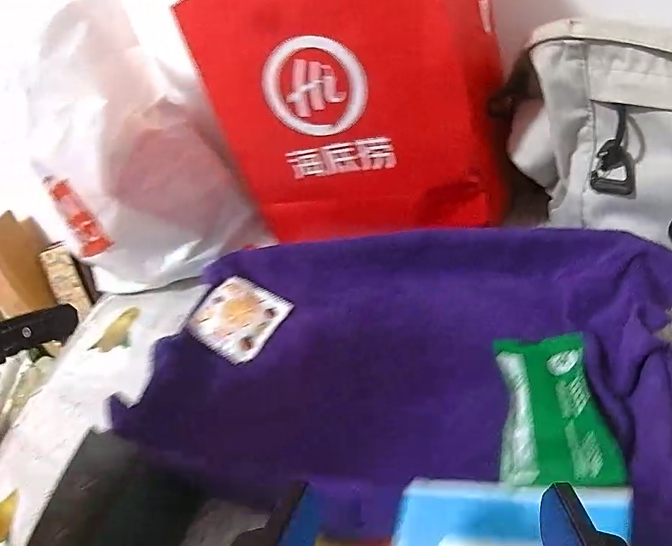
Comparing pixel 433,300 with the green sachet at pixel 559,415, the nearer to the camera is the green sachet at pixel 559,415.
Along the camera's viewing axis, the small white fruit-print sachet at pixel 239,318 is 37 centimetres out.
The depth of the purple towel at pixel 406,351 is 30 centimetres.
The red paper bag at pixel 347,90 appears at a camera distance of 33 centimetres.
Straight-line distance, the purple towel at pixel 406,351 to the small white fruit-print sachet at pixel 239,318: 15 centimetres.
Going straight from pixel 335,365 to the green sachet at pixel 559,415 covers 16 centimetres.
